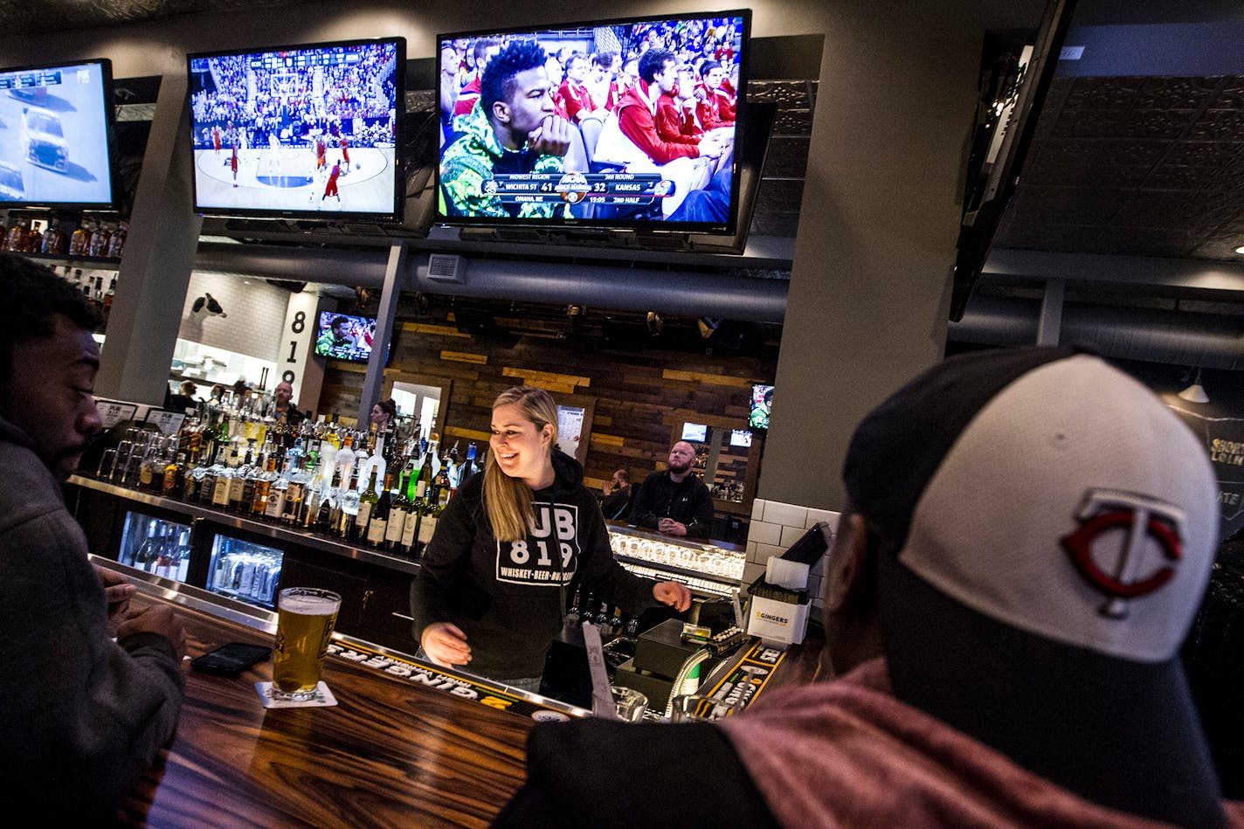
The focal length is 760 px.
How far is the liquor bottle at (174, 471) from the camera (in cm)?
423.0
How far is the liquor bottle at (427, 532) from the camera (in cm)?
350.8
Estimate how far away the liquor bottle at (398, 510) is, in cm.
352.0
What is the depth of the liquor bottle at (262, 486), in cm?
400.0
